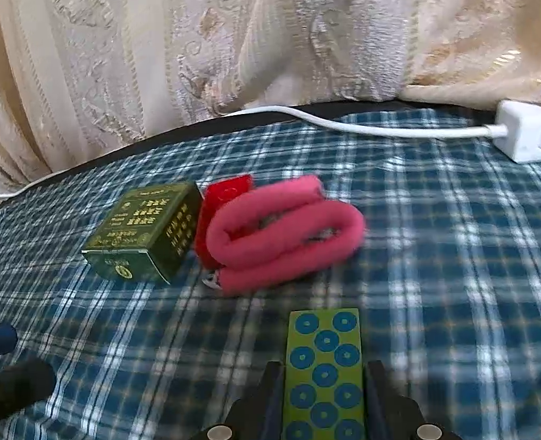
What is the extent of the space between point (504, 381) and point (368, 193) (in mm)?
142

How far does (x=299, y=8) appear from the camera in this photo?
23.1 cm

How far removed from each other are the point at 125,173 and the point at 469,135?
349mm

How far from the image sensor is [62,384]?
6.01 inches

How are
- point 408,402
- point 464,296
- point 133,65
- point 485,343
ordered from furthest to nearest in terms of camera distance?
point 133,65 > point 464,296 > point 485,343 > point 408,402

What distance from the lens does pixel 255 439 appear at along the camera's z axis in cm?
7.0

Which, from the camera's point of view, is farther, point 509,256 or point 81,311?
point 81,311

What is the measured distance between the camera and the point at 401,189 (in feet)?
0.666

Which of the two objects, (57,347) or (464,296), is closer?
(464,296)

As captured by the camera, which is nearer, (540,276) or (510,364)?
(510,364)

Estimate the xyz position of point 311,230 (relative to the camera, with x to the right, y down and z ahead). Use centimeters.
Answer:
(2.0, 0.5, 15.8)

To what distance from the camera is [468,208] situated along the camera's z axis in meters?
0.175

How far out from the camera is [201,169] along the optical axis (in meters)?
0.297

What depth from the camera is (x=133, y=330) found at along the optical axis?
170 mm

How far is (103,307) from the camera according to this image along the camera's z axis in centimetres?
19.3

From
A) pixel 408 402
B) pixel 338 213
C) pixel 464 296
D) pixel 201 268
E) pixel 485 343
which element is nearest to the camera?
pixel 408 402

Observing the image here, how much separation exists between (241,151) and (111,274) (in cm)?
16.3

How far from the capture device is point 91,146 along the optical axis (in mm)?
446

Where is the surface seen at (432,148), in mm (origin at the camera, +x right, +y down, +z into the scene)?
(126, -63, 238)

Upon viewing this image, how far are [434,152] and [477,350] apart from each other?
0.563 ft

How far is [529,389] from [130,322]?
0.680 feet

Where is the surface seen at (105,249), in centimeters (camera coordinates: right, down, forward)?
(-10.4, 1.3, 18.7)

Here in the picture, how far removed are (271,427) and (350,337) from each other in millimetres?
49
